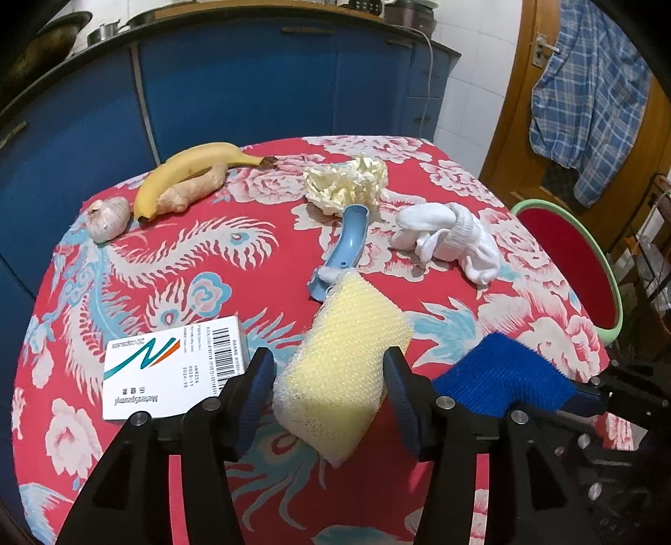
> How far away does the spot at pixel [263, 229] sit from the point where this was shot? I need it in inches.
approx. 7.8 in
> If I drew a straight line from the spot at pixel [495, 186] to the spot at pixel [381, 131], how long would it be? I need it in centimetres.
approx. 68.0 cm
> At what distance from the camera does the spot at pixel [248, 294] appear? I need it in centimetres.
approx. 16.1 cm
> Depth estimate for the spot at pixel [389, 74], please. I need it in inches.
approx. 24.1 in
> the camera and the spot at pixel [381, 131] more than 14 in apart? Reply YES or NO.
YES
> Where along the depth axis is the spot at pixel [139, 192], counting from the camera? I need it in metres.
approx. 0.190 m
